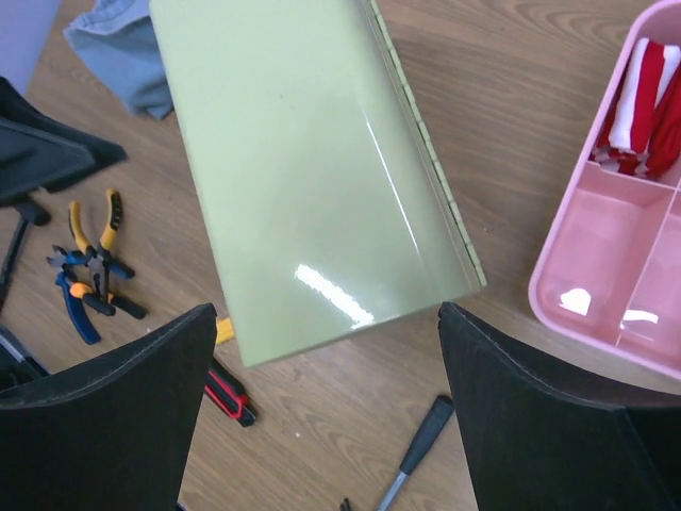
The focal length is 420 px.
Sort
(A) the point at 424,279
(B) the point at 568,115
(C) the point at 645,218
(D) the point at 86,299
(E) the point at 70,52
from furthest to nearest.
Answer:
(E) the point at 70,52 > (D) the point at 86,299 > (B) the point at 568,115 > (C) the point at 645,218 > (A) the point at 424,279

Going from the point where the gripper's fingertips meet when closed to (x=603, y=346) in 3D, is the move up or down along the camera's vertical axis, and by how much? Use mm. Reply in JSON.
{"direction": "down", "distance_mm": 39}

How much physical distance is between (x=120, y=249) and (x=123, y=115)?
0.183 m

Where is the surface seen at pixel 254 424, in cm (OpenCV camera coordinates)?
(-9.7, 18.3, 45.8)

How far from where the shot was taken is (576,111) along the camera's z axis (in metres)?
0.364

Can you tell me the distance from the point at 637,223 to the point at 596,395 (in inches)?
13.39

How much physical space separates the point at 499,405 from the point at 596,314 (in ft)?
0.997

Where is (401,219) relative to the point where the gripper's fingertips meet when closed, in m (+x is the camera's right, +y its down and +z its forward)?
(0.035, -0.039, 0.060)

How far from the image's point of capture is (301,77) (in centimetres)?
23.9

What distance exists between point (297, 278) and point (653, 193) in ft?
0.865

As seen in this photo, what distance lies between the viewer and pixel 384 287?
0.692ft

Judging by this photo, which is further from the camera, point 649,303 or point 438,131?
point 438,131

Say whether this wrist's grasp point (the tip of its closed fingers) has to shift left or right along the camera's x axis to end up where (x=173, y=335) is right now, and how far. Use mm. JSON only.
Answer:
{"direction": "left", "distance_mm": 39}

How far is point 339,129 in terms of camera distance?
22.6 centimetres

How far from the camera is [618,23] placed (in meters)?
0.356

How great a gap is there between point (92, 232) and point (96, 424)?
58.0 cm

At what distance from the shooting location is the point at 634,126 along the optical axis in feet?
0.953

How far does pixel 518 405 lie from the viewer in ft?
0.282

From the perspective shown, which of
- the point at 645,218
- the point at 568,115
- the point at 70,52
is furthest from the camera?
the point at 70,52

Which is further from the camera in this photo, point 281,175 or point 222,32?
point 222,32

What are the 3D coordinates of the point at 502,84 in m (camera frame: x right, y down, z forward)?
(0.149, -0.162, 0.388)

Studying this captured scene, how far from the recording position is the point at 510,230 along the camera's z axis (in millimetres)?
377

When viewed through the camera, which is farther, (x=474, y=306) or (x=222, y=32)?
(x=474, y=306)

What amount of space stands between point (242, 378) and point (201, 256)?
0.497ft

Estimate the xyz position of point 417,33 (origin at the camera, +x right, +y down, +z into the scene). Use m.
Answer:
(0.075, -0.228, 0.421)

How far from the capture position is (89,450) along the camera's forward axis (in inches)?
2.92

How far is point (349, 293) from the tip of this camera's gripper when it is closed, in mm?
72
